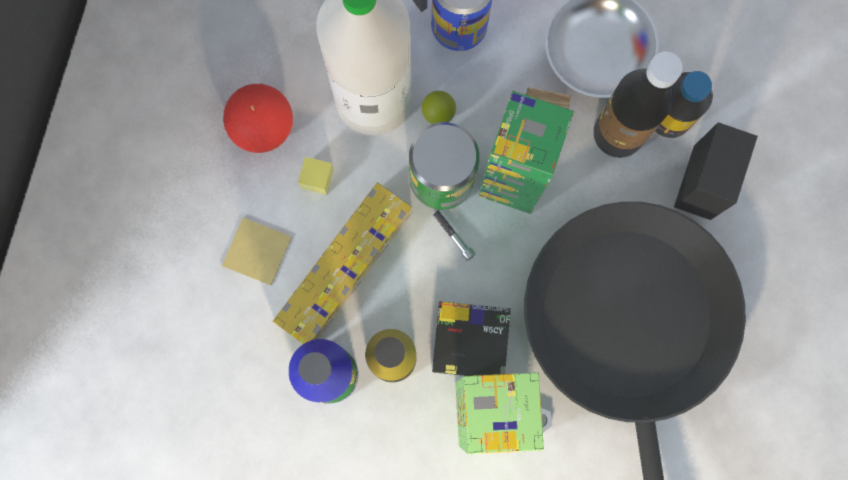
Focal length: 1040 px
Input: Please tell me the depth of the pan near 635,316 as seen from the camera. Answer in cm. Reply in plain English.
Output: The pan near 635,316 lies at roughly 116 centimeters from the camera.
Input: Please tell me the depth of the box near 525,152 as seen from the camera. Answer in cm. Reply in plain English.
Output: The box near 525,152 lies at roughly 99 centimeters from the camera.
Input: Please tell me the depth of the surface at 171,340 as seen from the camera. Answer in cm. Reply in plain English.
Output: The surface at 171,340 lies at roughly 115 centimeters from the camera.
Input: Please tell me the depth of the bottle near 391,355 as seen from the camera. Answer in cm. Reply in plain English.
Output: The bottle near 391,355 lies at roughly 102 centimeters from the camera.
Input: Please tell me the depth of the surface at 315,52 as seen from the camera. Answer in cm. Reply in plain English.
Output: The surface at 315,52 lies at roughly 121 centimeters from the camera.
